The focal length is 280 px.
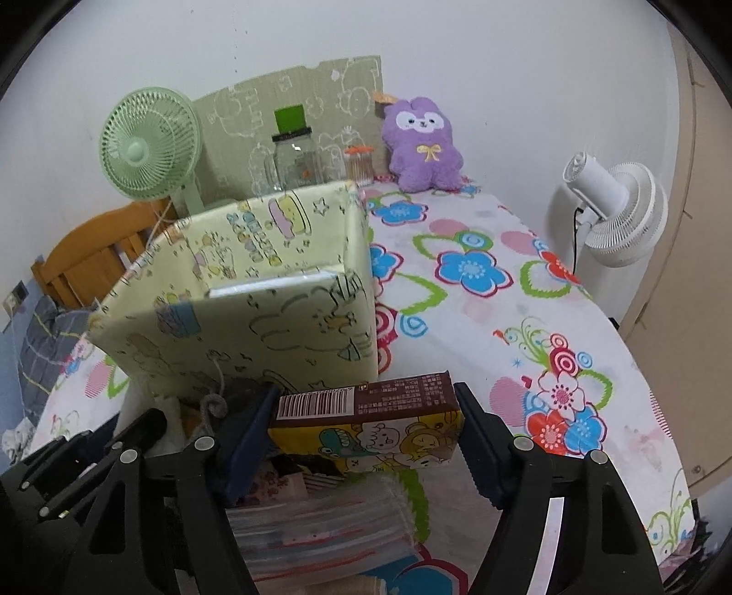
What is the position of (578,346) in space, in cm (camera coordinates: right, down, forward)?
(17.8, 2.7, 18.4)

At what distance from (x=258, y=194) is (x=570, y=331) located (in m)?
0.653

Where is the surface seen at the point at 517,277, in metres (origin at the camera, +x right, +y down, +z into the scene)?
(0.158, -0.038, 0.258)

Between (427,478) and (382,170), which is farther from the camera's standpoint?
(382,170)

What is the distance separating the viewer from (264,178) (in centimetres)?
56.6

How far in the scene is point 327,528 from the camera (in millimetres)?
99

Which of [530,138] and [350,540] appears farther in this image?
[530,138]

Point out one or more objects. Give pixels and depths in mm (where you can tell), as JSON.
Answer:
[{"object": "small jar", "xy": [359, 163], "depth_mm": 484}, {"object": "white fan", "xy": [608, 210]}, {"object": "purple plush toy", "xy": [420, 142], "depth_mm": 422}, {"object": "flowered tablecloth", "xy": [480, 329], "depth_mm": 215}]

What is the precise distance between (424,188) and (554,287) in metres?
0.304

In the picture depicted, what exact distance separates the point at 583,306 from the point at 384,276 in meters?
0.209

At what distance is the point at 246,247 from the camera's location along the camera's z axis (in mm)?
253

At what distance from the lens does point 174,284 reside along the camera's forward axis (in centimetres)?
22.7

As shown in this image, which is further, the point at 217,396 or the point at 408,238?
the point at 408,238

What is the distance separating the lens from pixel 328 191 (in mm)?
228

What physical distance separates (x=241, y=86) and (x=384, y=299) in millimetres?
571

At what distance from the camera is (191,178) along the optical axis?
43.2cm

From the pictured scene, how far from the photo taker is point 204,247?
0.250 meters

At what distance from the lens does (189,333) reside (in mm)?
129
